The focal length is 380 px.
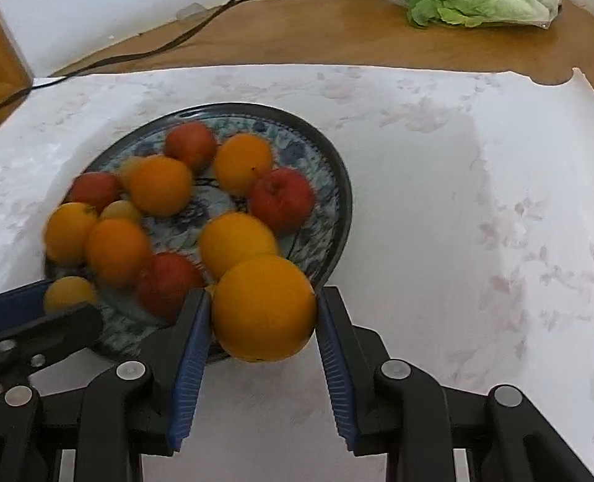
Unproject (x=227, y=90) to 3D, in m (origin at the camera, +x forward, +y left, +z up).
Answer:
(0.291, 0.056, 0.122)

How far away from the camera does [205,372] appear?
6.31 inches

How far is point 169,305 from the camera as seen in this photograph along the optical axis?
0.15 metres

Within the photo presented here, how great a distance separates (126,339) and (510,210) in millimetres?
204

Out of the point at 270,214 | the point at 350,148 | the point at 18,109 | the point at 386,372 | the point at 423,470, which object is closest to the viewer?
the point at 423,470

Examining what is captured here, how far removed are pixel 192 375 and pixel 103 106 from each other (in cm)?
31.1

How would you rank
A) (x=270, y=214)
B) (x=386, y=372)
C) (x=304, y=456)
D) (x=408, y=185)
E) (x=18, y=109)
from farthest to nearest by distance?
1. (x=18, y=109)
2. (x=408, y=185)
3. (x=270, y=214)
4. (x=304, y=456)
5. (x=386, y=372)

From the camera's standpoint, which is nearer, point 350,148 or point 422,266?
point 422,266

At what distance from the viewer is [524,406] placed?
6.7 centimetres

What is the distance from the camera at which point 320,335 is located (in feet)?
0.36

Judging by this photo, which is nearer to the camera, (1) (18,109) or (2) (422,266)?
(2) (422,266)

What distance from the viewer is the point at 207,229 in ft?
0.54

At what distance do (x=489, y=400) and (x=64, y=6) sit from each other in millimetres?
531

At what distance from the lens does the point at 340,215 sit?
0.18m

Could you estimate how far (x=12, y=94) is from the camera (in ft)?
1.23

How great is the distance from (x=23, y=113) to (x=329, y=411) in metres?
0.43

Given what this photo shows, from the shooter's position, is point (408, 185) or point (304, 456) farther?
point (408, 185)

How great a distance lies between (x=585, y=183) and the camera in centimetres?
18.0

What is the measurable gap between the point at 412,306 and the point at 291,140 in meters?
0.12

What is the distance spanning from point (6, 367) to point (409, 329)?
0.16m

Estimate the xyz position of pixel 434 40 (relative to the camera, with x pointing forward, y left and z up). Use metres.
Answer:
(0.306, -0.133, 0.183)

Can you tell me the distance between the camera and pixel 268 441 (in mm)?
140

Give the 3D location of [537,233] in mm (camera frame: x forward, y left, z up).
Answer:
(171, -126, 1)
